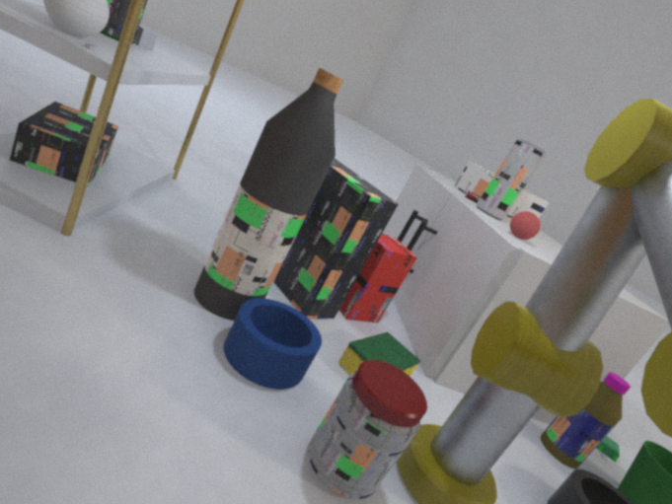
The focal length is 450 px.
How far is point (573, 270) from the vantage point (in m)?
0.384

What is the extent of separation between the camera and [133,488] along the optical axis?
0.323 m

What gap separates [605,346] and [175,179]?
0.802 meters

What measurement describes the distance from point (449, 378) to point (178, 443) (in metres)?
0.413

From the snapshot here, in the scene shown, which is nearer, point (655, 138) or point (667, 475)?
point (655, 138)

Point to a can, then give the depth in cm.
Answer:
(510,179), 74.6 cm

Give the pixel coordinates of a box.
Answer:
(378, 280)

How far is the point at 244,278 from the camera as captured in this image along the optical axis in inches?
21.17

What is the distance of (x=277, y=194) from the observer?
0.501 meters

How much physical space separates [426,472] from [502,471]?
17.3 centimetres

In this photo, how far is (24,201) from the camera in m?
0.546

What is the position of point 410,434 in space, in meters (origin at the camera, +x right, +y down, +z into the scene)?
(0.063, 0.154, 0.383)

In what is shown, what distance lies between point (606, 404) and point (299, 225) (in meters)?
0.472

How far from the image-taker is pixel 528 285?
1.997 ft

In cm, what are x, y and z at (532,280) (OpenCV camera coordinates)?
(26.4, 3.8, 60.6)

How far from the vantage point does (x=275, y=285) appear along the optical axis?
697mm

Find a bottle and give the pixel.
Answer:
(271, 200)

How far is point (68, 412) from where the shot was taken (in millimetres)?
351

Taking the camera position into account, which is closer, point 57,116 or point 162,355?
point 162,355

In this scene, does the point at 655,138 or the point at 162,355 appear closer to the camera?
the point at 655,138
